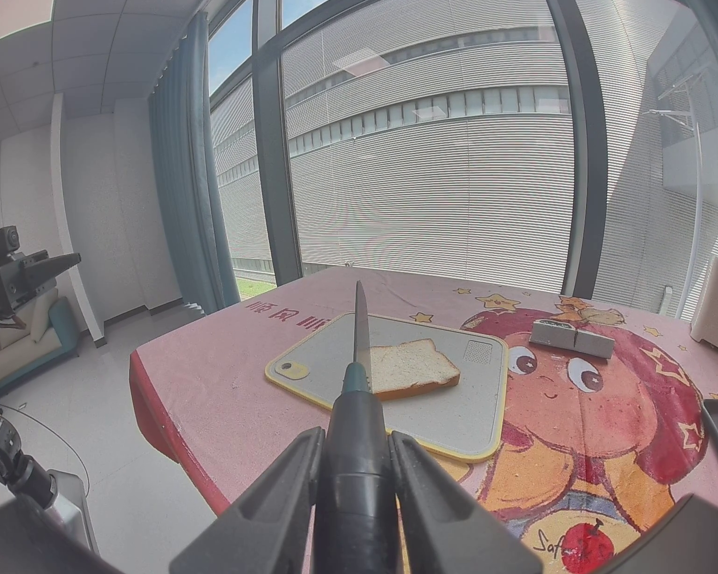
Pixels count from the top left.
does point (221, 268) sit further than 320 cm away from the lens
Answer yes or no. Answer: No
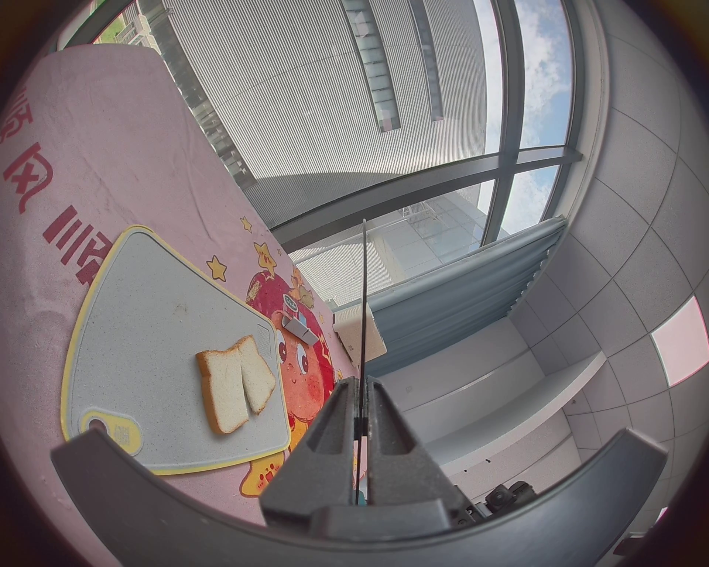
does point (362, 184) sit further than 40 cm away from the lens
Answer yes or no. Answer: Yes
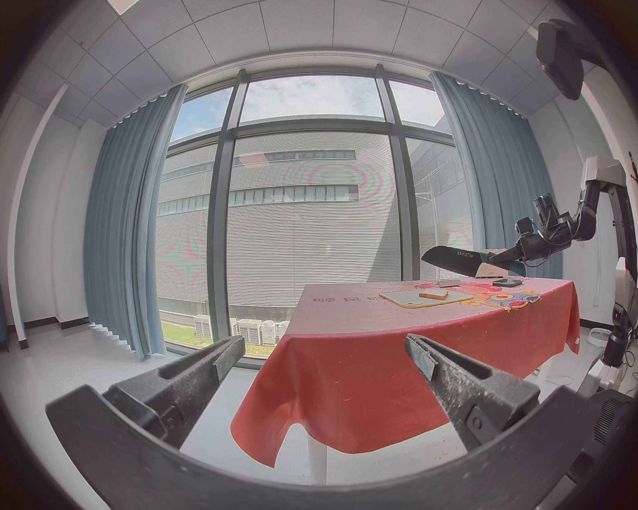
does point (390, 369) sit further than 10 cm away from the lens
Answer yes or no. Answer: Yes
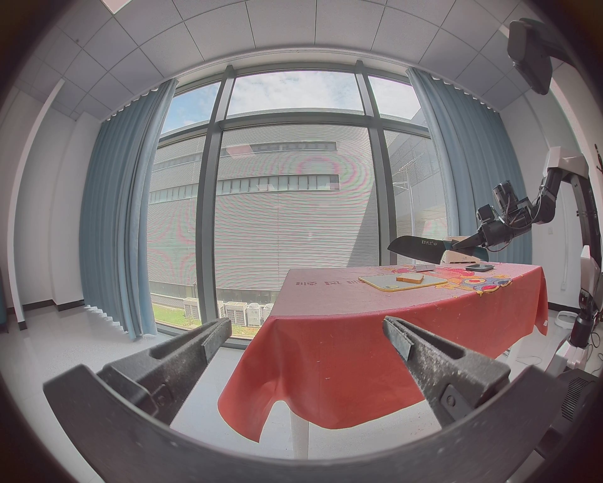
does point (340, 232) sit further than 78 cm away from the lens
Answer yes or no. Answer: Yes
